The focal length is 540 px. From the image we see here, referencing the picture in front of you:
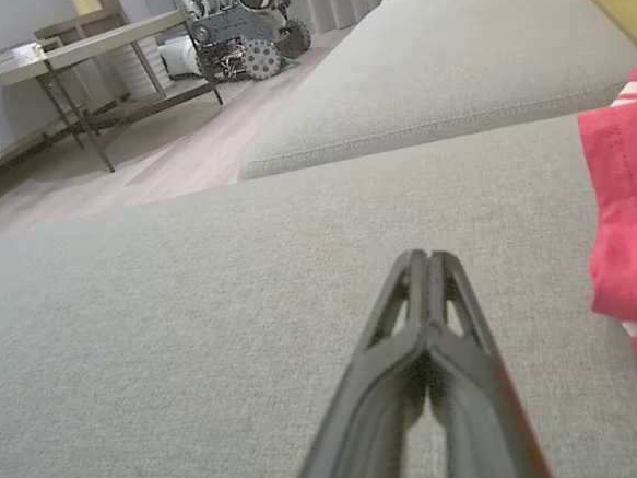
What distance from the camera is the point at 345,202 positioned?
39.6 cm

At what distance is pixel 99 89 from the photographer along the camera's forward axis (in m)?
3.323

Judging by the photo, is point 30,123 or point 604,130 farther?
point 30,123

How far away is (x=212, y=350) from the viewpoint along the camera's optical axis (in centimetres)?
30.1

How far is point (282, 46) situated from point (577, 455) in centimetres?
312.0

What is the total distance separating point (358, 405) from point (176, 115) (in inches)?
114.37

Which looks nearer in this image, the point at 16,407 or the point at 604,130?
the point at 604,130

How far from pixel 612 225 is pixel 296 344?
0.161 metres

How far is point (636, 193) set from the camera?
0.713ft

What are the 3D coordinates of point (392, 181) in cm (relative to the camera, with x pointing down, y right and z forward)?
(-4.4, 5.6, 40.3)

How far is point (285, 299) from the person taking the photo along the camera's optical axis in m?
0.313

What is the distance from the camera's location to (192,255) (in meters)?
0.409

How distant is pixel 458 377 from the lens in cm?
7.5

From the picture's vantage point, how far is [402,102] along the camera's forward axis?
669 mm

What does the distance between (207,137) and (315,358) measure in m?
2.126

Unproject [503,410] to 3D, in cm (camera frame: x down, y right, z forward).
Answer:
(2.3, 2.4, 6.8)

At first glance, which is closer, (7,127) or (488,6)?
(488,6)
